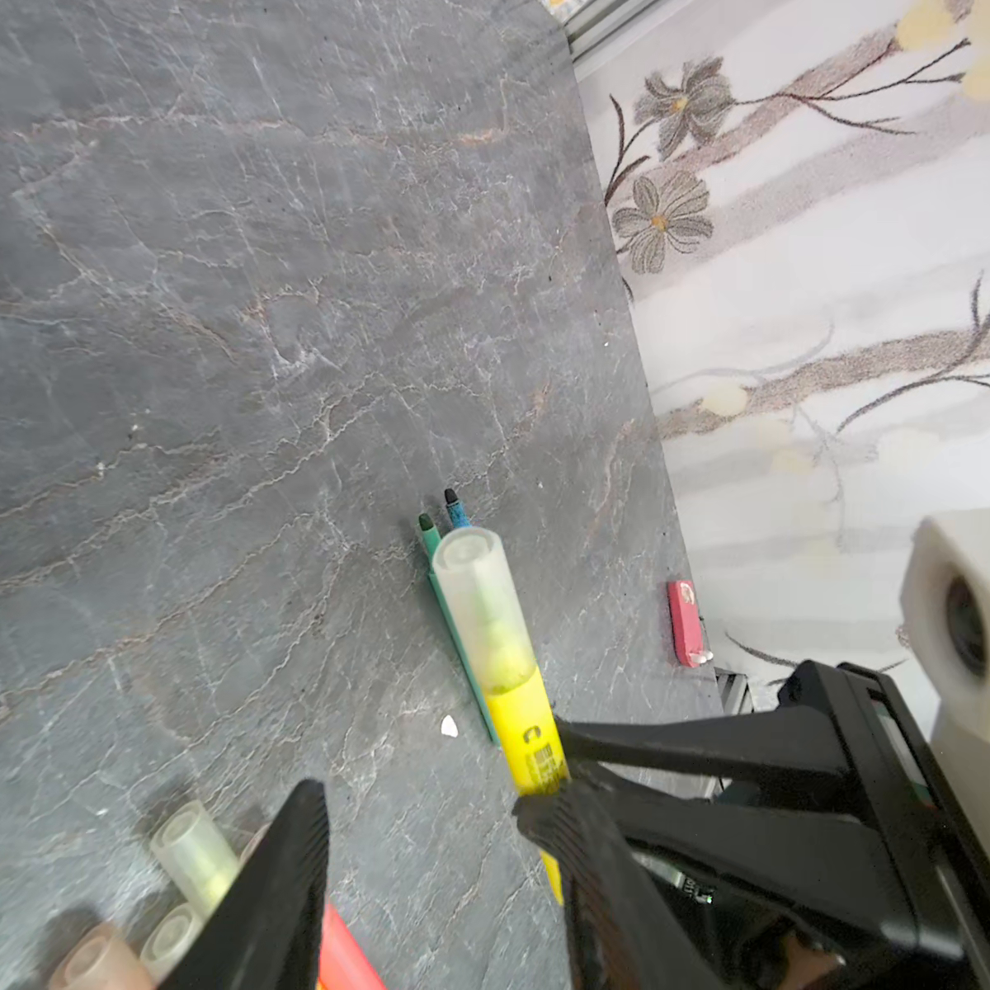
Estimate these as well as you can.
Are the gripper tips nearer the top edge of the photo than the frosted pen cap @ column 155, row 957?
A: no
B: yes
B
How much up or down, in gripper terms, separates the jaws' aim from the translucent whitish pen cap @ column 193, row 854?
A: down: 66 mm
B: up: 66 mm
A
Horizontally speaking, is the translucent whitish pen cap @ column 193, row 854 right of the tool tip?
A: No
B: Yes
A
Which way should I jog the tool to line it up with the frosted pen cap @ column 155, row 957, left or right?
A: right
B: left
B
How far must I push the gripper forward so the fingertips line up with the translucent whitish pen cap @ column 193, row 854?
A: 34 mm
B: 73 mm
A
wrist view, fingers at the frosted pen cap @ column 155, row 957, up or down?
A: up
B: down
B
